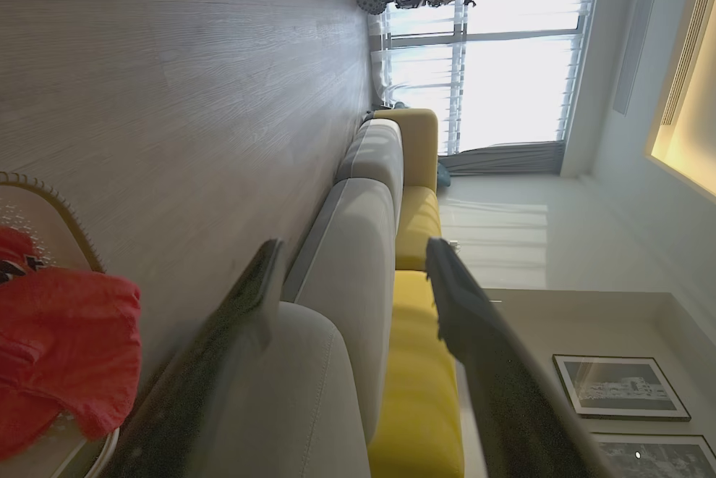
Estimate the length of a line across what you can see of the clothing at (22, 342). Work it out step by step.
True span ≈ 20.1 cm
Opposite edges: (22, 232), (22, 450)
Apparent span = 450 - 232 = 218 px
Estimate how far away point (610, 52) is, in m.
3.502
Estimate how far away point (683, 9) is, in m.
2.699
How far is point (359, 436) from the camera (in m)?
0.713
